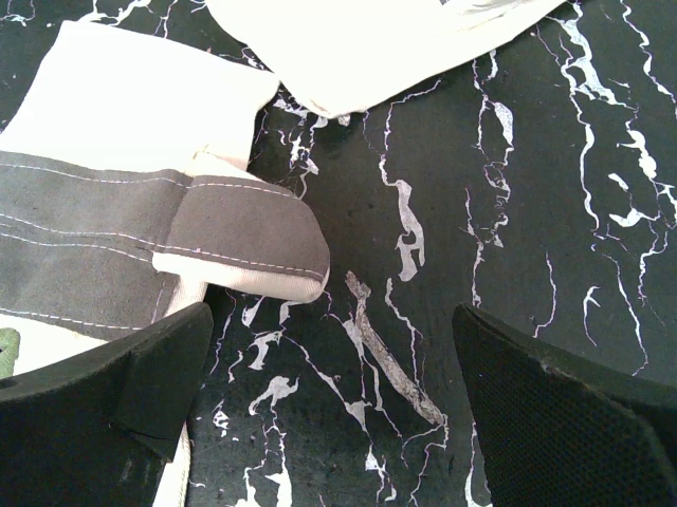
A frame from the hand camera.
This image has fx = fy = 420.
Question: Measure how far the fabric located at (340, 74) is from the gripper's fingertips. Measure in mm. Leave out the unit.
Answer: 131

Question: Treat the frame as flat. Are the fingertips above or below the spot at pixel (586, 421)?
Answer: above

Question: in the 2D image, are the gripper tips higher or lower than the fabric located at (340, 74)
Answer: lower

